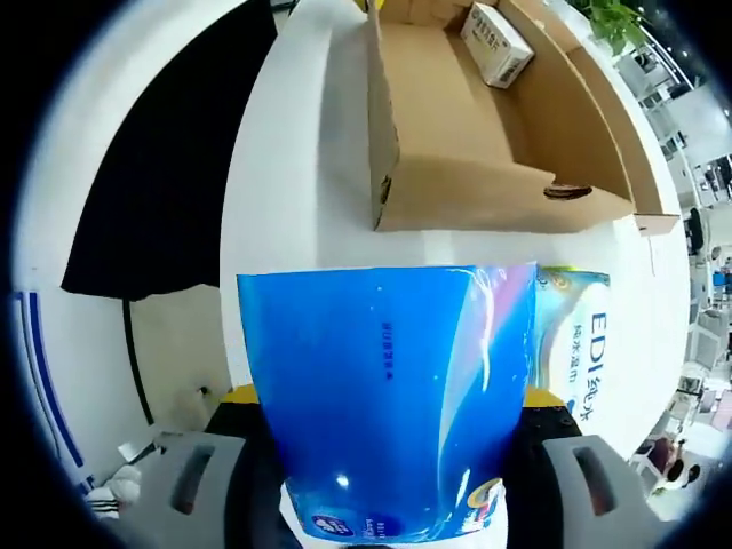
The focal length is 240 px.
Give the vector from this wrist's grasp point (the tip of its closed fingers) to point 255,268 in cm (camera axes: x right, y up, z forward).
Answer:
(-9.5, 6.3, 1.5)

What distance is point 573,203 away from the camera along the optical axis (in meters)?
0.088

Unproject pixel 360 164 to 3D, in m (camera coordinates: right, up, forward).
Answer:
(-0.016, 0.081, 0.156)

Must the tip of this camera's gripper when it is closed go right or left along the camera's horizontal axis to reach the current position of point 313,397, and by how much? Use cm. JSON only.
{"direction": "left", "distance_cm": 3.1}

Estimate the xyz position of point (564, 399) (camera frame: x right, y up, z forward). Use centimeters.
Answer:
(10.2, -6.8, 9.6)

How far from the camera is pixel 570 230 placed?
0.468 ft

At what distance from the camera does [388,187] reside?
8.6 cm

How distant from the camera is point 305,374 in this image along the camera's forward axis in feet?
0.201

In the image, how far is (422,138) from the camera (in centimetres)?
15.5

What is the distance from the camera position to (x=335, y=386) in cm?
6.0

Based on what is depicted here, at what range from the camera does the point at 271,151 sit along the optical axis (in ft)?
0.487

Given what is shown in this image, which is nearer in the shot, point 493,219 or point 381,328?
point 381,328

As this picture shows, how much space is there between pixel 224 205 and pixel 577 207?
0.728 feet

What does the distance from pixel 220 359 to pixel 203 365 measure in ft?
0.358

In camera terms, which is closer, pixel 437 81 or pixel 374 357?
pixel 374 357

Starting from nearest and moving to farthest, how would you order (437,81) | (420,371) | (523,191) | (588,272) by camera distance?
(420,371) < (523,191) < (588,272) < (437,81)

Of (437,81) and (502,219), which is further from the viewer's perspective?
(437,81)

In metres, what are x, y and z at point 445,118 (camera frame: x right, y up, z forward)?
(0.050, 0.130, 0.160)

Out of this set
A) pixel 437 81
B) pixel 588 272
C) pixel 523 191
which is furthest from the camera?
pixel 437 81

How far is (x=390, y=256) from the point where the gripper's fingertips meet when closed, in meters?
0.075

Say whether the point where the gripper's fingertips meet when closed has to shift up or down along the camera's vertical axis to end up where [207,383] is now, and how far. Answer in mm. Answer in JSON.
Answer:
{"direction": "down", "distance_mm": 403}

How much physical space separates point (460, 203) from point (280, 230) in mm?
111

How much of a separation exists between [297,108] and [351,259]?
5.40 inches

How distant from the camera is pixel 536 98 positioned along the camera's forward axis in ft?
0.442

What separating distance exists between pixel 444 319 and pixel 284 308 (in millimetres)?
43

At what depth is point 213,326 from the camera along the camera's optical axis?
81.2 cm

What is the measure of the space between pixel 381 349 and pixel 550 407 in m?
0.075
